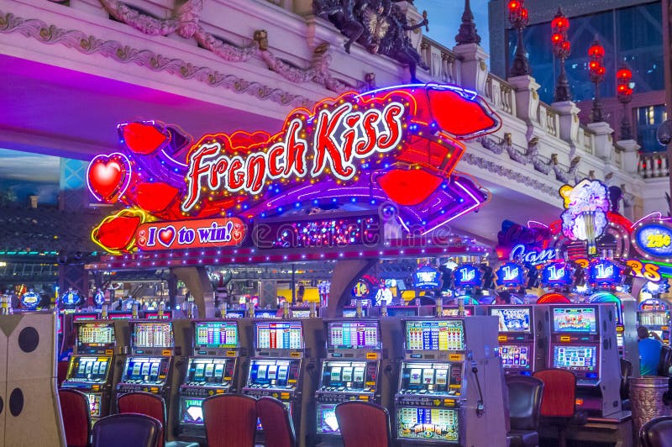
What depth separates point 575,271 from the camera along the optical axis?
634 inches

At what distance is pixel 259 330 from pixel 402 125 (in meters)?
2.25

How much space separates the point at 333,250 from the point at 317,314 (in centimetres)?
484

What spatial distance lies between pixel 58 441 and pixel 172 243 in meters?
5.70

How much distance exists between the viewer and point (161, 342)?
841 cm

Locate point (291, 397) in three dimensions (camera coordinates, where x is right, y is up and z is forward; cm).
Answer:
(-38, -146, 742)

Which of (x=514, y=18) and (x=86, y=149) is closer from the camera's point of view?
(x=86, y=149)

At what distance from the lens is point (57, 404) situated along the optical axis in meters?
3.62

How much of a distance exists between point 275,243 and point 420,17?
688cm

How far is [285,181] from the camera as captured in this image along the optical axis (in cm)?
896

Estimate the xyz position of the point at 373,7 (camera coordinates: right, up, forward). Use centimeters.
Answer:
(53, 304, 1239)

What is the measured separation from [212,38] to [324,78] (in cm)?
207

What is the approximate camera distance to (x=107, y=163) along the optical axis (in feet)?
32.7

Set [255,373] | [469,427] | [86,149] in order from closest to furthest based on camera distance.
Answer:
[469,427] < [255,373] < [86,149]

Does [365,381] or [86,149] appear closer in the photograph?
[365,381]

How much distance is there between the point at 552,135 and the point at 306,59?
10141mm

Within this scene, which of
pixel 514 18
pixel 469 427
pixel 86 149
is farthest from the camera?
pixel 514 18

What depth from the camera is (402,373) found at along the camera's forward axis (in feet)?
22.9

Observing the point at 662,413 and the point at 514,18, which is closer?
the point at 662,413

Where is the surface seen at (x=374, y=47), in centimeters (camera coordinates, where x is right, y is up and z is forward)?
(53, 244, 1221)

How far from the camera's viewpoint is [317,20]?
11102mm

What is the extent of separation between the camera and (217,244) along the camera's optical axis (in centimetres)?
889

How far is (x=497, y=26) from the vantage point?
27.5m
